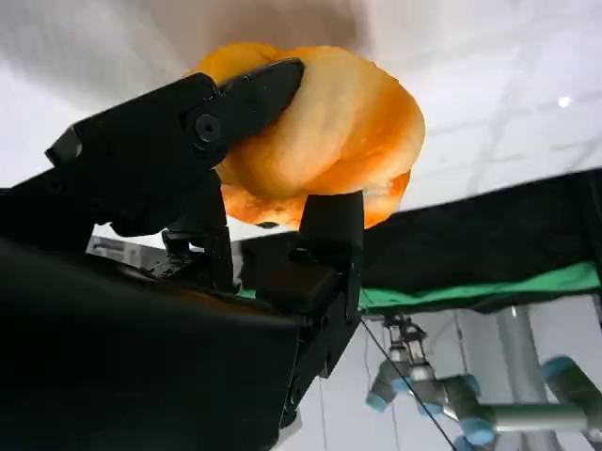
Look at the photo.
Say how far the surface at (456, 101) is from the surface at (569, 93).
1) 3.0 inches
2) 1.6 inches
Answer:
1
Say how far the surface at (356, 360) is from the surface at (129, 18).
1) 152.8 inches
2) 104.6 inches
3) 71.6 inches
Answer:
3
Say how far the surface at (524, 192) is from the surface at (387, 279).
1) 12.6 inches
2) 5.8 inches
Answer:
1
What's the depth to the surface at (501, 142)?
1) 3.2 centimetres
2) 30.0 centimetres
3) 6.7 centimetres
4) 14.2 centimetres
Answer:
2
